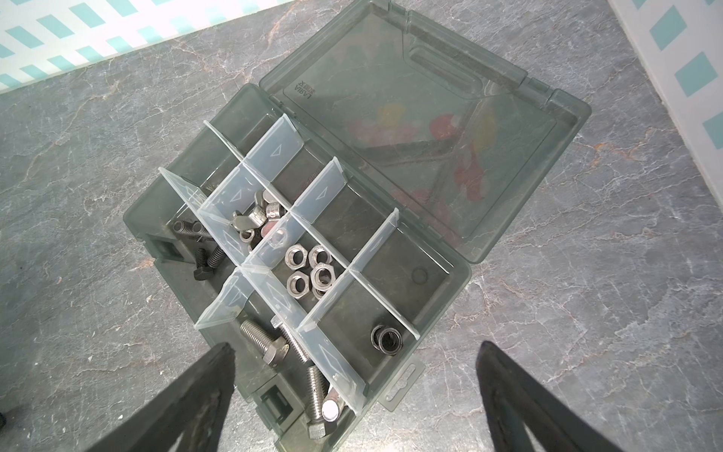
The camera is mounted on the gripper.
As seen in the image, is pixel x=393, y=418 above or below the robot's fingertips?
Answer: below
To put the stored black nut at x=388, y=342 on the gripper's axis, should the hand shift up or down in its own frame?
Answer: down
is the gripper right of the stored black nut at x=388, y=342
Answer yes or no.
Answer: no
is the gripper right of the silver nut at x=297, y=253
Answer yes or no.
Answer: yes
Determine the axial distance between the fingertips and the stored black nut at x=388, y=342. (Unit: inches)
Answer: around 3.6 in
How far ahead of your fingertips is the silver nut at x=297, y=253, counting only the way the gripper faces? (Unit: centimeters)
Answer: around 16.8 cm
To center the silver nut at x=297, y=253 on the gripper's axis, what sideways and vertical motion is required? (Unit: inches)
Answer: left 2.4 in; down 2.7 in
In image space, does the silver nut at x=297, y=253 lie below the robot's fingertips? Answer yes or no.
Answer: no
